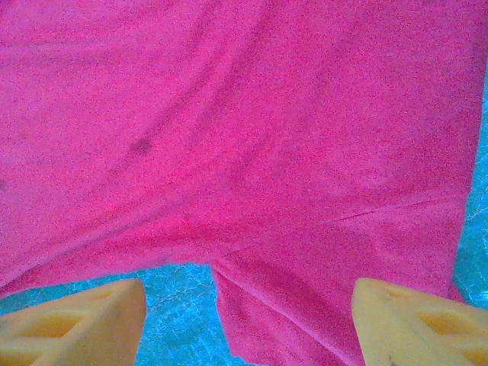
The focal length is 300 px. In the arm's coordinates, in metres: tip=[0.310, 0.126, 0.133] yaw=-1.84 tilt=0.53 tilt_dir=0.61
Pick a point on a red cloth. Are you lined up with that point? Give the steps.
Red cloth: pixel (284, 144)
Where the gripper would land: (319, 212)
Error right in the image ~ -0.025 m
Error up in the image ~ 0.045 m
Image right, in the arm's axes = (cos(yaw), sin(yaw)) = (cos(-1.84), sin(-1.84)) = (-0.266, -0.964)
Image up, in the arm's axes = (-sin(yaw), cos(yaw)) = (0.964, -0.266)
Move = error right * image right + error up * image up = -0.025 * (-0.266, -0.964) + 0.045 * (0.964, -0.266) = (0.050, 0.012) m
New position = tip + move = (0.310, 0.126) + (0.050, 0.012) = (0.360, 0.138) m
Distance to move = sqrt(0.050**2 + 0.012**2) = 0.051 m
Lined up (within 0.02 m)? 0.051 >= 0.02, so no
